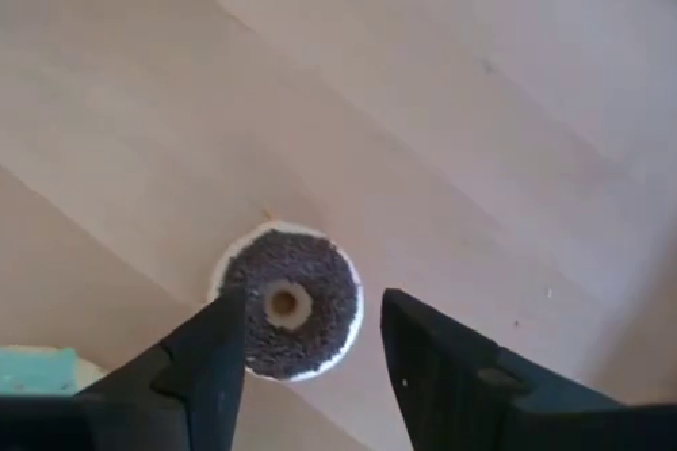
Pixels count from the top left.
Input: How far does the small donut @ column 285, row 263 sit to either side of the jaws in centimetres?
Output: Left by 0.8 centimetres
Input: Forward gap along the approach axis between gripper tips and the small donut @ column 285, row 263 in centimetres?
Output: 2.7 centimetres
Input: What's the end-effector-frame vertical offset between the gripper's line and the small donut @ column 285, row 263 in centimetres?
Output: Up by 0.3 centimetres
